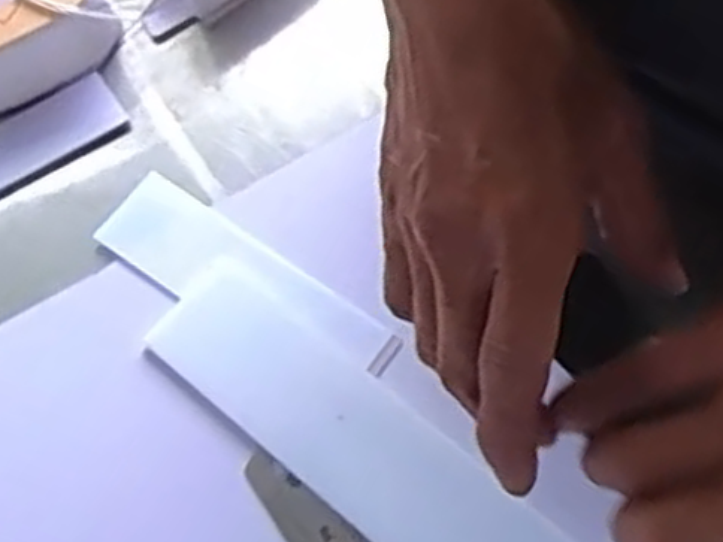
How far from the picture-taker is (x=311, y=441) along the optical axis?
1.464 ft

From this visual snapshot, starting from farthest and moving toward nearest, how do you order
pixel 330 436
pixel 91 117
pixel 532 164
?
pixel 91 117 → pixel 330 436 → pixel 532 164

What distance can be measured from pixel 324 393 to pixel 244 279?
6.1 cm

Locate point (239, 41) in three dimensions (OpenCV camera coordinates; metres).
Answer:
(-0.059, -0.115, 0.545)

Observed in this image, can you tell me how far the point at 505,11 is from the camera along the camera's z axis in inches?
11.64

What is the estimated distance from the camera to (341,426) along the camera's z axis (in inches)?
17.59

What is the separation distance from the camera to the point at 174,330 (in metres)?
0.47

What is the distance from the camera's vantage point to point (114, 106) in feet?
1.68

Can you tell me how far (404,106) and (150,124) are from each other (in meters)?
0.22

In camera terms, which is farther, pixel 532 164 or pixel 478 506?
pixel 478 506

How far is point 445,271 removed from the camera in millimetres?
312

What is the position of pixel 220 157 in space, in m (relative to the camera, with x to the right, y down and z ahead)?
(-0.064, -0.053, 0.508)

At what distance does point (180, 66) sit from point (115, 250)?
99mm

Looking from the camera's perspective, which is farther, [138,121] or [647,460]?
[138,121]

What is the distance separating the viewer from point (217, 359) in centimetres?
46.1

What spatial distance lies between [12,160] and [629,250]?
29.7 cm

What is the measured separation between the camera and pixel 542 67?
0.29m

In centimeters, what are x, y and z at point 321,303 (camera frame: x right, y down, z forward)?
(-1.6, 1.4, 46.5)

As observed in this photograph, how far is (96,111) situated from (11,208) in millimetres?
57

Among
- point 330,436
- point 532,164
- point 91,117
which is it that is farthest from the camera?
point 91,117

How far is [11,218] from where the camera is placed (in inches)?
19.74

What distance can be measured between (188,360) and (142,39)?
165 mm

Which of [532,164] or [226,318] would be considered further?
[226,318]
